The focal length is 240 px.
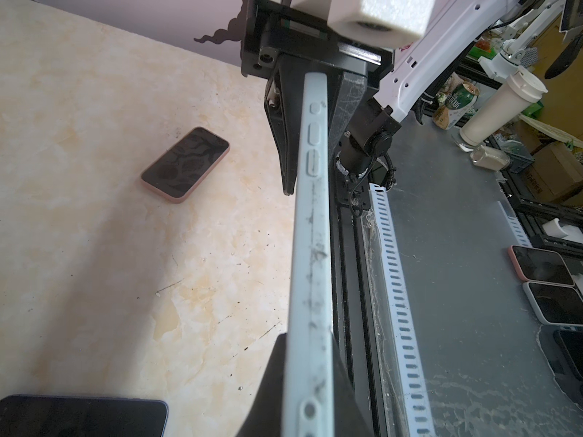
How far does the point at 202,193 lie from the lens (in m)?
0.40

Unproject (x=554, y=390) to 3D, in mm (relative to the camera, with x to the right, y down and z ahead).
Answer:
(416, 254, 380)

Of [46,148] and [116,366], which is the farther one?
[46,148]

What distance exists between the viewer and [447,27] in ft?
1.00

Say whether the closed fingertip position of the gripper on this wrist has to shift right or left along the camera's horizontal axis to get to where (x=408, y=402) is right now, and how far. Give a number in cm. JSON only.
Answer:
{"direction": "right", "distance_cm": 15.0}

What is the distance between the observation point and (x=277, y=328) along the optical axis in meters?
0.33

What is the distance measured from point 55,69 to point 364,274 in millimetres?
639

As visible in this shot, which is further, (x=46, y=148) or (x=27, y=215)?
(x=46, y=148)

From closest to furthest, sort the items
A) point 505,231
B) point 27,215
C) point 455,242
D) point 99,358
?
point 99,358 < point 27,215 < point 455,242 < point 505,231

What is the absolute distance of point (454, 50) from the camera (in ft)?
1.03

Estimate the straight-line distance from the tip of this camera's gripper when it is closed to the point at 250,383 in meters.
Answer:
0.24

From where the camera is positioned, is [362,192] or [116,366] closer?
[116,366]

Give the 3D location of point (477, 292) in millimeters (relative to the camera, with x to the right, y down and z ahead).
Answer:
(339, 126, 436)

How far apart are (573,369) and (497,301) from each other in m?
0.14

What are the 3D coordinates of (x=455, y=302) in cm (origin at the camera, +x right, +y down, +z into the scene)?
(28.2, 13.4, 41.4)

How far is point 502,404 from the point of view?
1.143 feet

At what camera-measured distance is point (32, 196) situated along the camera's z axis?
33.3 cm

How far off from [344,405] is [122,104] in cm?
55.0

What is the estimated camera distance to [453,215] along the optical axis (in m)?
0.52

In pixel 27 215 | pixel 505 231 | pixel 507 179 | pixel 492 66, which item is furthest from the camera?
pixel 492 66

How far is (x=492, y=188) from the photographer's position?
0.62m

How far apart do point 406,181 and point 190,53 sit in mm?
573

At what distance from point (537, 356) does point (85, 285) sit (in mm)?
677

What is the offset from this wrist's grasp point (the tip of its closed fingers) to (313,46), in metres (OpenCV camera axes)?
(0.011, -0.145, 0.049)

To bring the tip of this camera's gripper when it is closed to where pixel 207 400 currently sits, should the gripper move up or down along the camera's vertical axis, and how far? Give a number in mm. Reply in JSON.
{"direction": "down", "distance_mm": 137}

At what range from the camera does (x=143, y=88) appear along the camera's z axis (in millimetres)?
478

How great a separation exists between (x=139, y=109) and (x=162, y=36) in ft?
1.01
